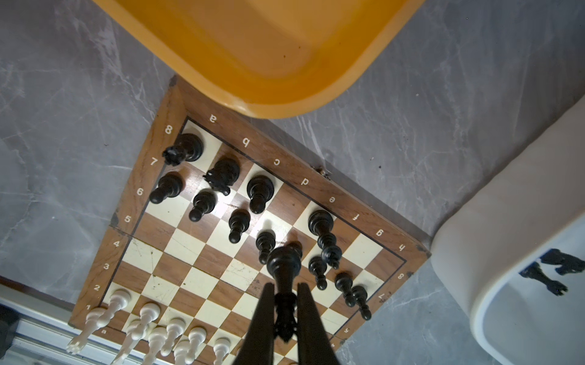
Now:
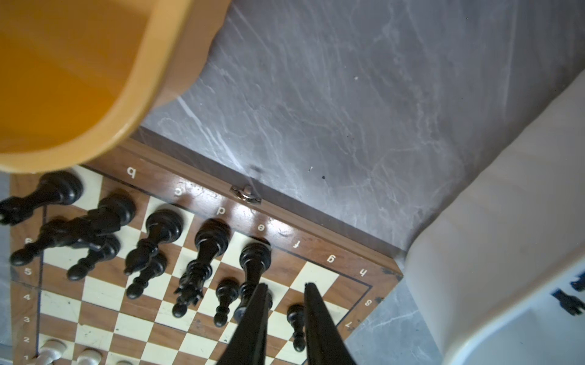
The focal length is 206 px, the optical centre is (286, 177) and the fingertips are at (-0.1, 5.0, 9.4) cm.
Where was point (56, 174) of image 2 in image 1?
[188, 135]
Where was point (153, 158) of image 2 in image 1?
[262, 134]
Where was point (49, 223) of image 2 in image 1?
[165, 176]
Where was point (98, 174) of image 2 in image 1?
[219, 140]
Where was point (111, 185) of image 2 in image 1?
[226, 150]
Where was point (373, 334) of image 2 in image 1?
[393, 314]
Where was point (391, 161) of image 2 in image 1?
[432, 160]
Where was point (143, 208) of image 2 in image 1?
[244, 172]
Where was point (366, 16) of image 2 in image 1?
[431, 53]
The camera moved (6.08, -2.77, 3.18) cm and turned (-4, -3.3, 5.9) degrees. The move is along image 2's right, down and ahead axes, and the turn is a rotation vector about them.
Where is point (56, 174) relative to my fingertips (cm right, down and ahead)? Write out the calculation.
In image 1: (188, 135)
Lens distortion: small
With the camera's turn undone = (188, 135) rotated by (4, 3.3, -5.9) degrees = (196, 131)
Disparity in x = 196 − 56 = 140 px
Pixels from centre = 196 − 286 = -90 px
Depth = (focal length × move right − pixels from centre × move ahead) / disparity = (206 × 6.08 − (-90) × 3.18) / 140 = (1252.48 − (-286.2)) / 140 = 1538.68 / 140 = 11.0 cm
Right of the camera = (x − centre x) × depth / focal length = (56 − 286) × 11.0 / 206 = -12.3 cm
Down from the camera = (y − centre y) × depth / focal length = (174 − 177) × 11.0 / 206 = -0.2 cm
Offset = (right, down, depth) − fingertips = (-12.3, -0.2, 11.0) − (-0.1, 5.0, 9.4) = (-12.2, -5.2, 1.6) cm
If I closed now, would that point be between the fingertips? no
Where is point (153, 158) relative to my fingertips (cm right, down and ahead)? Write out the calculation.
In image 1: (262, 134)
Lens distortion: small
With the camera's turn undone = (262, 134) rotated by (4, 3.3, -5.9) degrees = (269, 121)
Disparity in x = 269 − 153 = 116 px
Pixels from centre = 269 − 286 = -17 px
Depth = (focal length × move right − pixels from centre × move ahead) / disparity = (206 × 6.08 − (-17) × 3.18) / 116 = (1252.48 − (-54.06)) / 116 = 1306.54 / 116 = 11.3 cm
Right of the camera = (x − centre x) × depth / focal length = (153 − 286) × 11.3 / 206 = -7.3 cm
Down from the camera = (y − centre y) × depth / focal length = (158 − 177) × 11.3 / 206 = -1.0 cm
Offset = (right, down, depth) − fingertips = (-7.3, -1.0, 11.3) − (-0.1, 5.0, 9.4) = (-7.2, -6.0, 1.9) cm
If I closed now, would that point be between the fingertips? no
